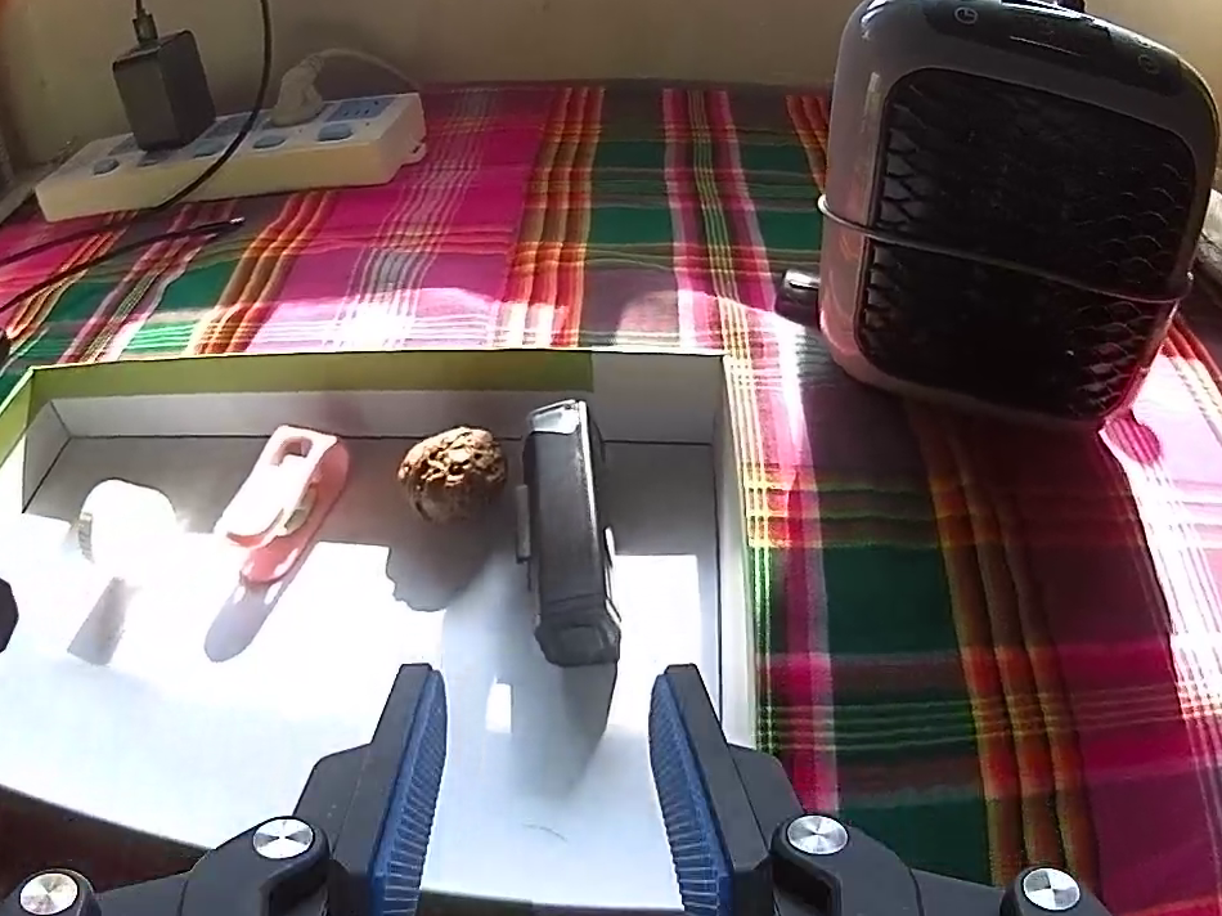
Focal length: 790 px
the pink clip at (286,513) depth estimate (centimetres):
20.9
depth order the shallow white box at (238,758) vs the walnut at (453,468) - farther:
walnut
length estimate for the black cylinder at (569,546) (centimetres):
6.9
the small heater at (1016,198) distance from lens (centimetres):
17.3
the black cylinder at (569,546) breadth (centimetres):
2.2
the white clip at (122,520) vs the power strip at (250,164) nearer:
white clip
